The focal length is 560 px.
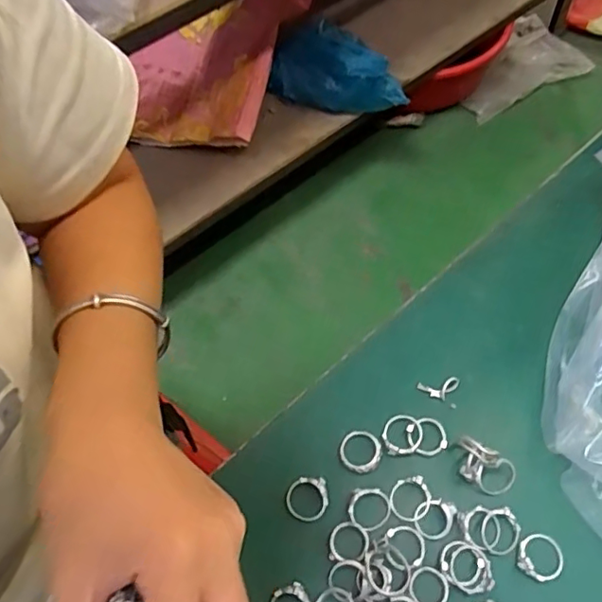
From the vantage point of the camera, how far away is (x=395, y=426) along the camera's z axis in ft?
1.008

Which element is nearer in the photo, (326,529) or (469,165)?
(326,529)

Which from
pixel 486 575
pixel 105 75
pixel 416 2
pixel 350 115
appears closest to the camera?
pixel 486 575

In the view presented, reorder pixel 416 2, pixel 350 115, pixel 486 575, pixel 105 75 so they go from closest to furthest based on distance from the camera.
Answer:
pixel 486 575, pixel 105 75, pixel 350 115, pixel 416 2

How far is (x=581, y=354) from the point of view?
0.300 metres

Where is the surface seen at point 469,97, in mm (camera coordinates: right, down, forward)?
(422, -507, 1394)

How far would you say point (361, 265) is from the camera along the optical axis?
122.1 centimetres

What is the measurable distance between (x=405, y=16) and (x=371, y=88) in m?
0.294

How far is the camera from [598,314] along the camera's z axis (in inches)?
11.79

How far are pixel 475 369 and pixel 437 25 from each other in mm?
1104

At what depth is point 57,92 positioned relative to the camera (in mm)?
268

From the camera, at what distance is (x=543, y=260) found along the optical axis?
13.64 inches

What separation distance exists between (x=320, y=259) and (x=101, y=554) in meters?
1.062

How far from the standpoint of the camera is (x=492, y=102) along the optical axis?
1.419m

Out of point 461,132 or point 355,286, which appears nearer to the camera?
point 355,286

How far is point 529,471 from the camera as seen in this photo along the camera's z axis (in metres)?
0.298

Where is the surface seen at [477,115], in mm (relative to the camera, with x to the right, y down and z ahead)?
(425, -442, 1335)

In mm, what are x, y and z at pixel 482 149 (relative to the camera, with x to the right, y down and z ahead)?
(428, -356, 1306)

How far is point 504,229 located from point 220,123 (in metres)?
0.795

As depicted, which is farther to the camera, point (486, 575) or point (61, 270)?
point (61, 270)

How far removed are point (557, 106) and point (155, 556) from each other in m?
1.443

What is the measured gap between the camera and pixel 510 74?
4.593 feet

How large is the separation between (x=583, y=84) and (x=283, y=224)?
81.8cm
